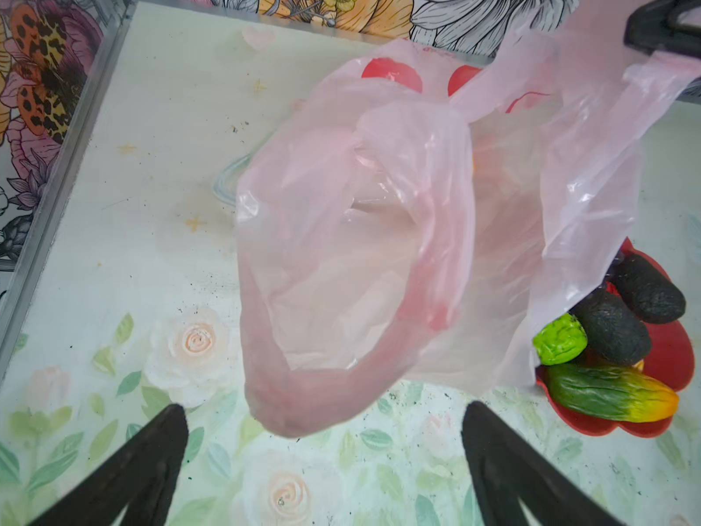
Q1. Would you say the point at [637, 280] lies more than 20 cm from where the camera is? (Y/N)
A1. Y

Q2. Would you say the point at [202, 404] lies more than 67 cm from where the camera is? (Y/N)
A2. N

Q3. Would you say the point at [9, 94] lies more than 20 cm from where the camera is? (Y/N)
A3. Y

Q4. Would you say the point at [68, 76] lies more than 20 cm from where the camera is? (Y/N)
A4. Y

